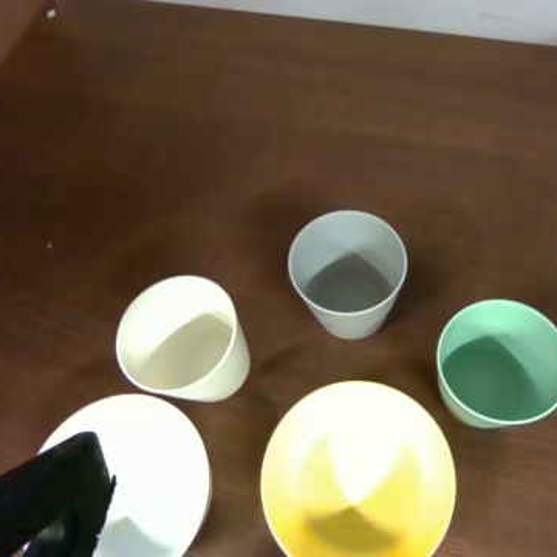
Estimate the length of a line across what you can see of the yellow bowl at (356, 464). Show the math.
Physical size ≈ 12.1 cm
Edges: (262, 469), (454, 469)
Size in pixels = 454 − 262 = 192 px
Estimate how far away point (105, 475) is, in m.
0.097
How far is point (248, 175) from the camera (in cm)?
47.2
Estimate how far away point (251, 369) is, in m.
0.393
